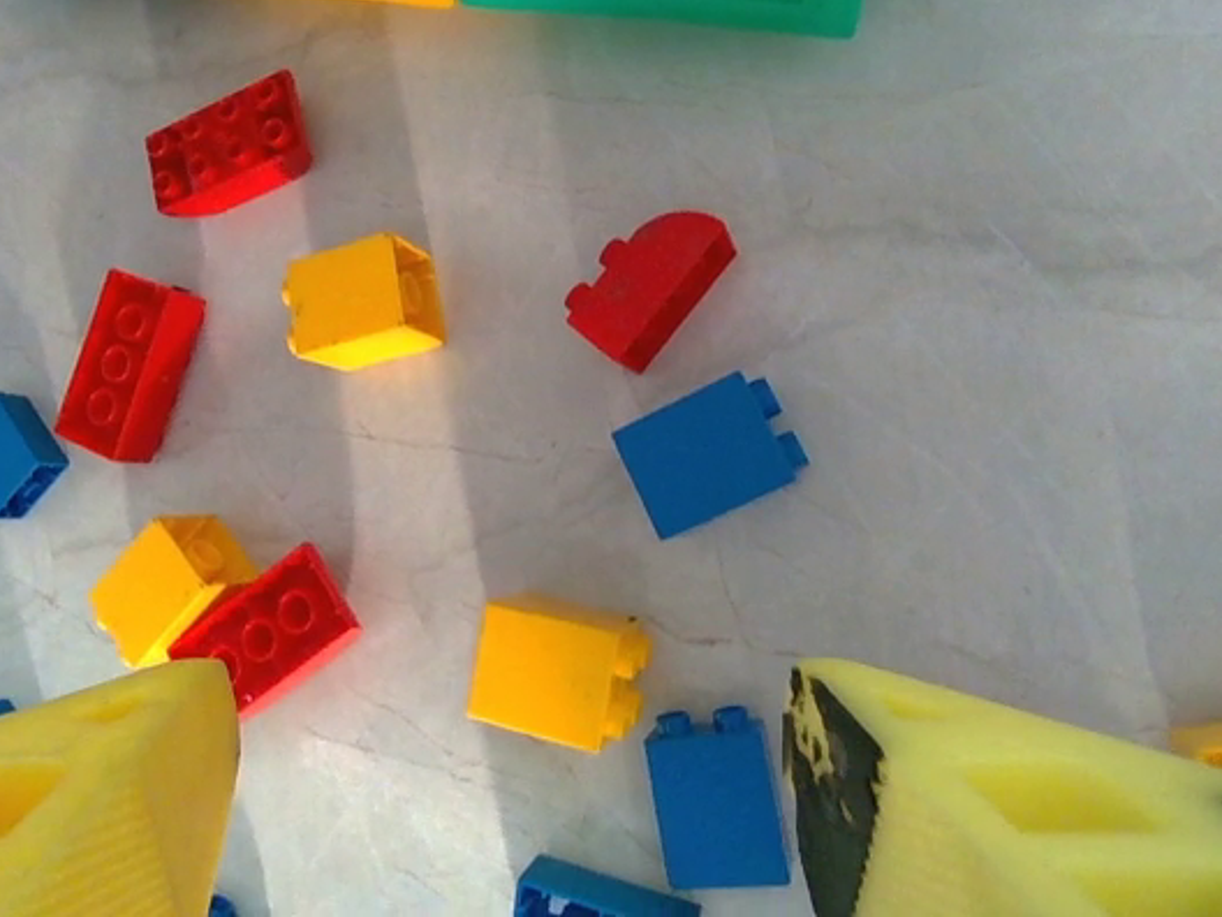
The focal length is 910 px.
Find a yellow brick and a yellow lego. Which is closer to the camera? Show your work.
Yellow brick: pixel (183, 559), depth: about 29.0 cm
Yellow lego: pixel (558, 663), depth: about 24.3 cm
Compare the depths: 24.3 < 29.0
Answer: yellow lego
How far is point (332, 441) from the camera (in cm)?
31.3
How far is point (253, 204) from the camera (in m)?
0.34
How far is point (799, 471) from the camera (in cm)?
25.8
